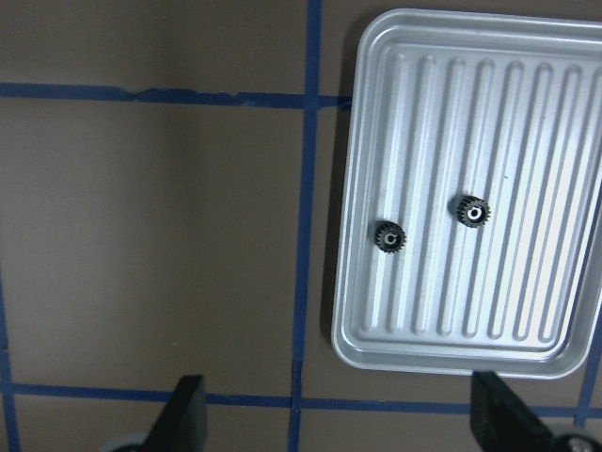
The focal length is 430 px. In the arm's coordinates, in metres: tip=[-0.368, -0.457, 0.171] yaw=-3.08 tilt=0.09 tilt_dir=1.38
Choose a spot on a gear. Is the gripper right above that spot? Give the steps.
Gear: at (389, 235)
Spot straight below the gripper: (324, 262)
Offset right in the picture ≈ 0.048 m
Offset up in the picture ≈ 0.022 m
Picture right, in the arm's axes = (cos(yaw), sin(yaw)) = (cos(-3.08), sin(-3.08)) = (-0.998, -0.062)
Picture up, in the arm's axes = (-sin(yaw), cos(yaw)) = (0.062, -0.998)
Move = offset right × picture right + offset up × picture up = 0.048 × (-0.998, -0.062) + 0.022 × (0.062, -0.998) = (-0.047, -0.025) m
New position = tip + move = (-0.368, -0.457) + (-0.047, -0.025) = (-0.415, -0.482) m
Length of the move = √((-0.047)² + (-0.025)²) = 0.053 m
Lined up (within 0.02 m)? 0.053 ≥ 0.02, so no
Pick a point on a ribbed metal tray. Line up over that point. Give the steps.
Ribbed metal tray: at (480, 105)
Spot straight below the gripper: (324, 262)
Offset right in the picture ≈ 0.110 m
Offset up in the picture ≈ 0.113 m
Picture right, in the arm's axes = (cos(yaw), sin(yaw)) = (cos(-3.08), sin(-3.08)) = (-0.998, -0.062)
Picture up, in the arm's axes = (-sin(yaw), cos(yaw)) = (0.062, -0.998)
Move = offset right × picture right + offset up × picture up = 0.110 × (-0.998, -0.062) + 0.113 × (0.062, -0.998) = (-0.103, -0.120) m
New position = tip + move = (-0.368, -0.457) + (-0.103, -0.120) = (-0.471, -0.577) m
Length of the move = √((-0.103)² + (-0.120)²) = 0.158 m
Already lined up (within 0.02 m)? 0.158 ≥ 0.02, so no
